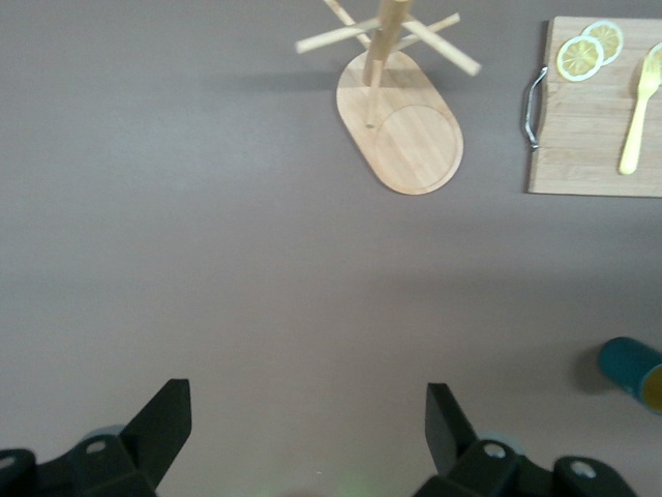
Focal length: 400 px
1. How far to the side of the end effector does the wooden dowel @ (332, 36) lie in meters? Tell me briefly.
About 0.009 metres to the right, I think.
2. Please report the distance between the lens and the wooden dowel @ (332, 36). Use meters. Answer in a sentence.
I'd say 0.333 metres.
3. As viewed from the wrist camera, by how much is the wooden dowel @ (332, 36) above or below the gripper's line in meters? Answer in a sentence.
It's 0.227 metres up.
